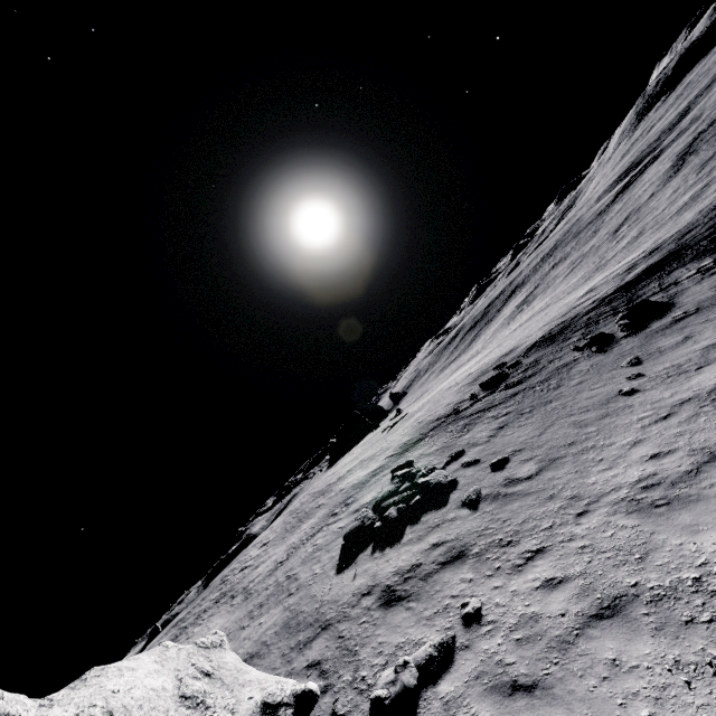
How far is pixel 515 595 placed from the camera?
6.78 meters

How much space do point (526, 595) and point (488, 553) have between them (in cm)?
197

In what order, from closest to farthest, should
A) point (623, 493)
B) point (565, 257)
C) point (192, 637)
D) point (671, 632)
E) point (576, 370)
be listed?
point (671, 632) → point (623, 493) → point (576, 370) → point (192, 637) → point (565, 257)

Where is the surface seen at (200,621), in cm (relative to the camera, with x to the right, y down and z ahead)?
(-906, 1518, 2062)

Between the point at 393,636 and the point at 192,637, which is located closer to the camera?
the point at 393,636

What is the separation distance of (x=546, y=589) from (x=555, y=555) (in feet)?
2.92

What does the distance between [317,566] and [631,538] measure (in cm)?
1118

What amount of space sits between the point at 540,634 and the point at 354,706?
3.67 metres

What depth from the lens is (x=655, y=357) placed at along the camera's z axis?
44.5 feet

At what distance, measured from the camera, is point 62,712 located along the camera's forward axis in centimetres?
491

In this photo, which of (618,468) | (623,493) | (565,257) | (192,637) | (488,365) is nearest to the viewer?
(623,493)

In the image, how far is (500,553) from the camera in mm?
8281

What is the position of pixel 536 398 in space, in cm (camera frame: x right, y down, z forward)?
(848, 194, 1702)

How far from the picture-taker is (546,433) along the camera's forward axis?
13.0 m

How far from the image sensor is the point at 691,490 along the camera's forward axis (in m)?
6.66

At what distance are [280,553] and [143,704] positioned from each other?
702 inches

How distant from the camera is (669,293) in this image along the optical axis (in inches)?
735

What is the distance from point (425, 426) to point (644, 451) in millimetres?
17262

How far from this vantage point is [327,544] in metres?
16.0

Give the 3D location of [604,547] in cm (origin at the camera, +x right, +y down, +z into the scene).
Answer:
(455, 349, 660)

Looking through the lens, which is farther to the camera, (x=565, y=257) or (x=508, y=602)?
(x=565, y=257)

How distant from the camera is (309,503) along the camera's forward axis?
30.6 m

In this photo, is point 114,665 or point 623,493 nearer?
point 114,665
